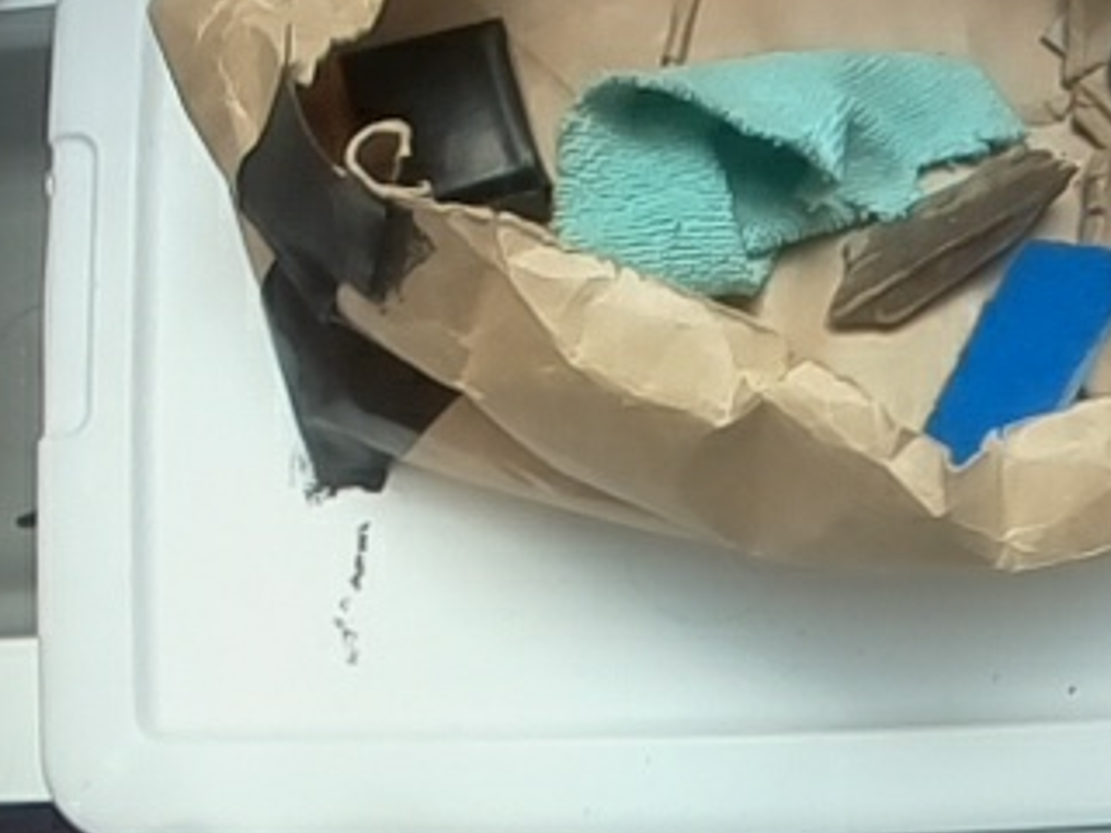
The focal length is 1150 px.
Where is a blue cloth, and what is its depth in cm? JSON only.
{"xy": [765, 144], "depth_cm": 26.5}
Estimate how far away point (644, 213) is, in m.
0.26
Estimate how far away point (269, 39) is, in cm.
19.2
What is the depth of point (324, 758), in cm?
28.8
